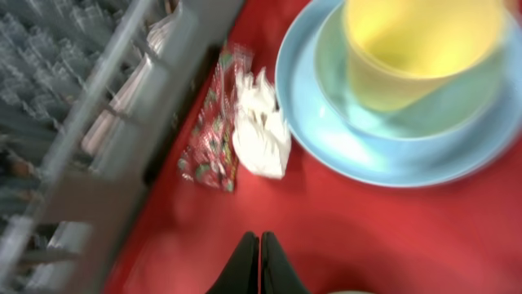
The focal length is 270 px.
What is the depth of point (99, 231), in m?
0.212
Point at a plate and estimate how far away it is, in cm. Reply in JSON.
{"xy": [356, 154], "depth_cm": 21.4}
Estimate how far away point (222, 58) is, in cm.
24.3
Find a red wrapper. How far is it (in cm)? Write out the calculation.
Pixel: (207, 163)
Endpoints: (204, 183), (227, 45)
Size in pixels = √((227 - 204)² + (183 - 45)²) = 140 px
Real size ≈ 13.2 cm
Depth = focal length × real size / size in pixels = 270 × 13.2 / 140 = 25.5 cm
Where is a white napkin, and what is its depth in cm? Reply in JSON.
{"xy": [262, 139], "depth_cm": 20.1}
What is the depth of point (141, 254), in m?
0.240
